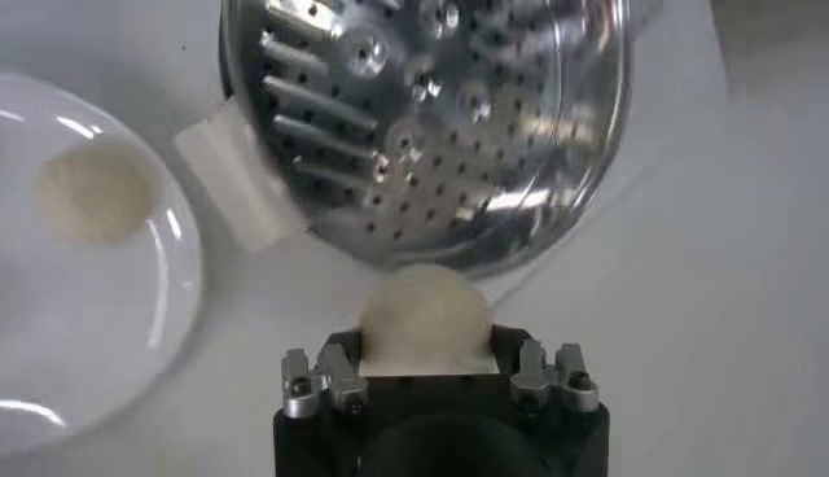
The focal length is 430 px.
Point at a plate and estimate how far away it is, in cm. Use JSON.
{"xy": [169, 280], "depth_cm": 41.1}
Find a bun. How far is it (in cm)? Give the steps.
Position in the image: (426, 318)
Edges: (424, 266), (424, 364)
Span in the image = 364 − 266 = 98 px
Real span ≈ 5.4 cm
Distance from the camera = focal length × real span ÷ span in the image = 430 × 5.4 ÷ 98 = 23.7 cm
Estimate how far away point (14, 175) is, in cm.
35.4
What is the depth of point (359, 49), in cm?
32.1
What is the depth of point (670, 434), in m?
0.824
